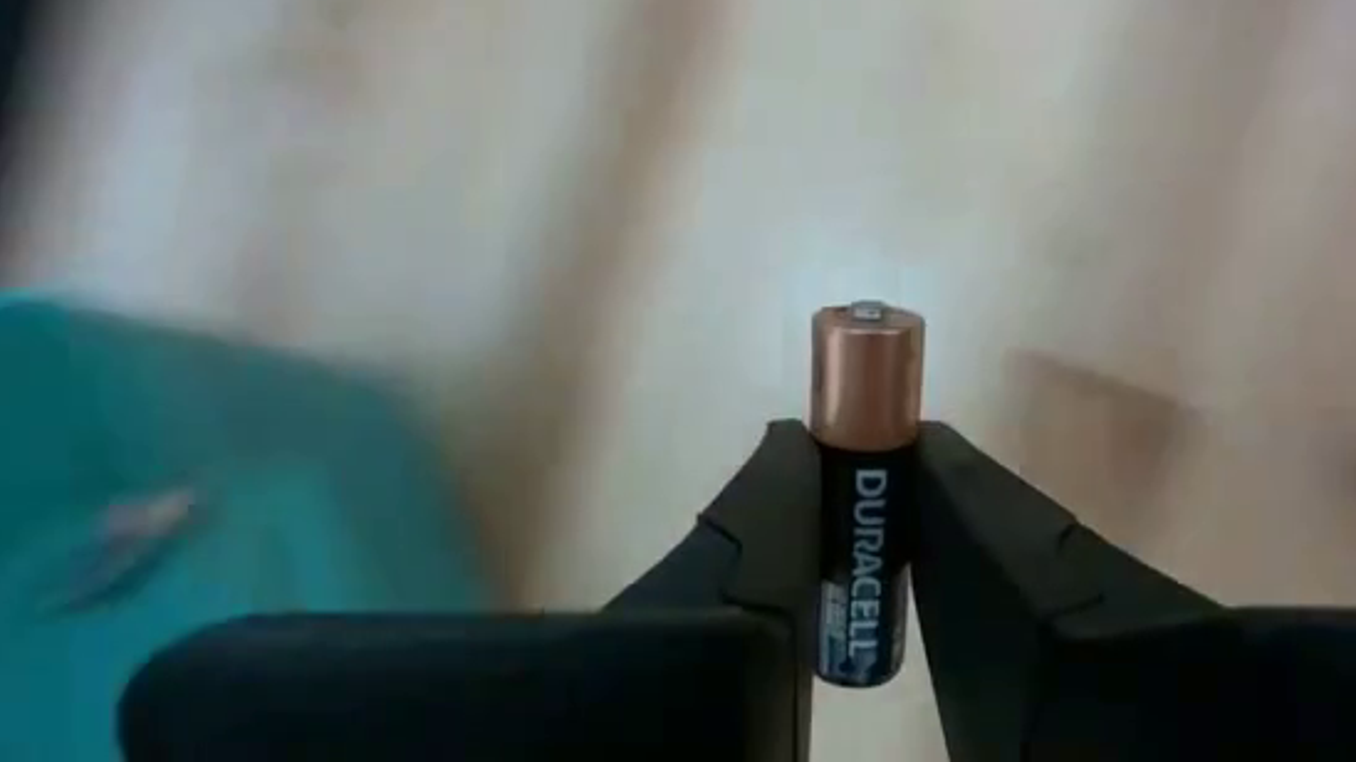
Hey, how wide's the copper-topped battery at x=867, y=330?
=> I'd say 12 mm.
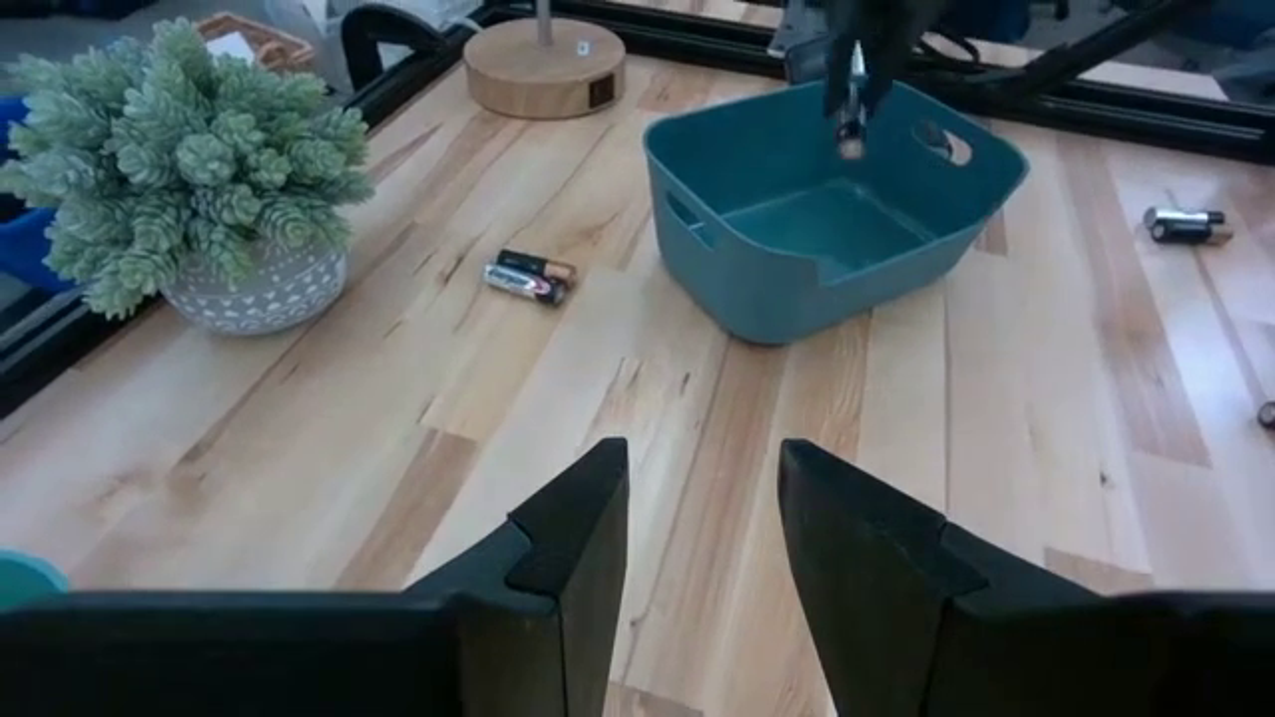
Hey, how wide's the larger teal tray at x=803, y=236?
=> I'd say 216 mm.
